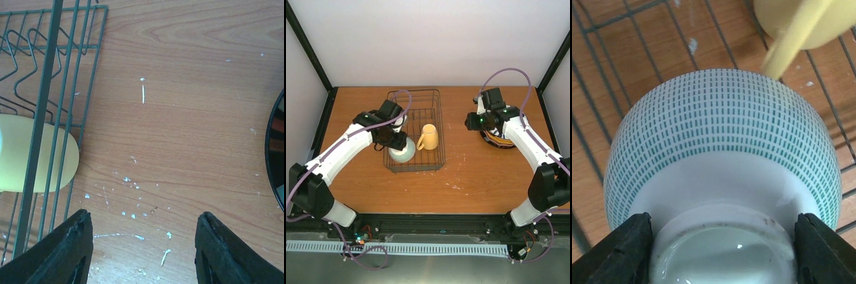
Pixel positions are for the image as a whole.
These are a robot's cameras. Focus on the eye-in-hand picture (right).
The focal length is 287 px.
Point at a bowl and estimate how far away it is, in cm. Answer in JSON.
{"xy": [722, 139], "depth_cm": 9.2}
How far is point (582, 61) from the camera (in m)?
0.24
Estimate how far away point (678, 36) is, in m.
0.24
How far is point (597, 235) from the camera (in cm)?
25.1
